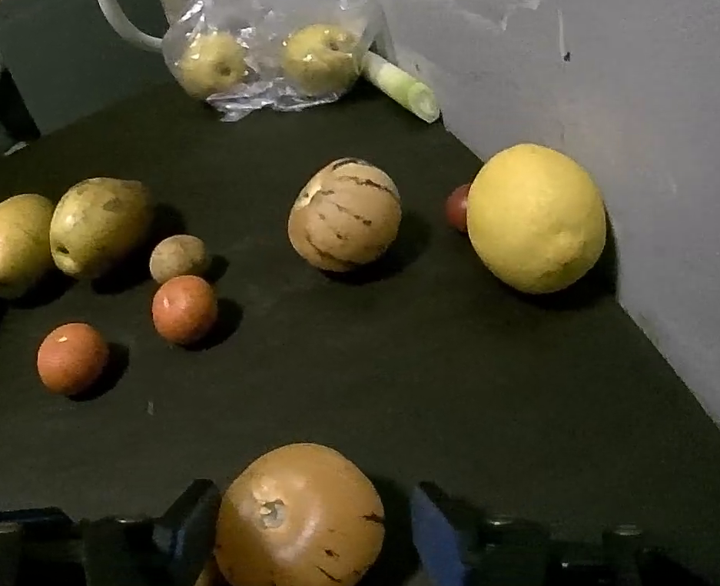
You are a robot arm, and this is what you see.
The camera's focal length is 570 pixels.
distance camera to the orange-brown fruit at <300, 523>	13.6 centimetres
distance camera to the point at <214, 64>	40.9 centimetres
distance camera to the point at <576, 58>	19.7 centimetres
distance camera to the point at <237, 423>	21.1 centimetres
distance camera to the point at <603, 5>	16.7 centimetres
